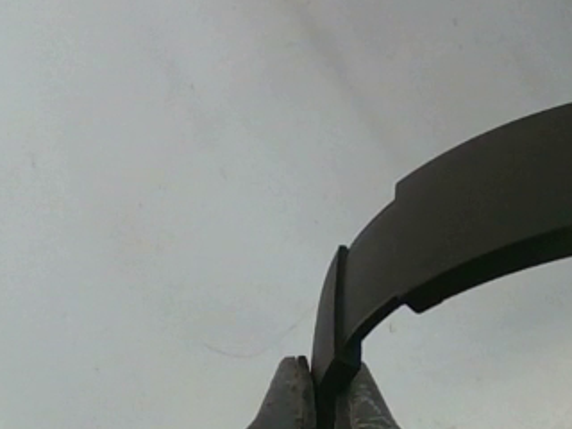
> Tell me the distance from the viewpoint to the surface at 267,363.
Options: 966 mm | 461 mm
461 mm
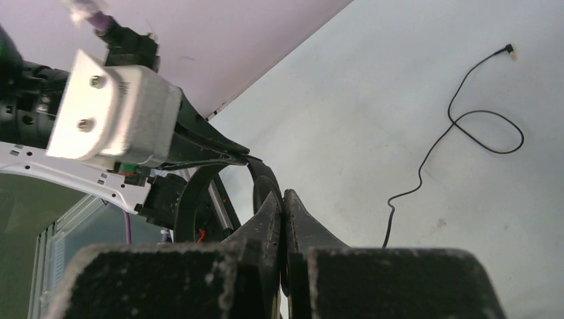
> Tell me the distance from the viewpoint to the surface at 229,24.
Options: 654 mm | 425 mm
654 mm
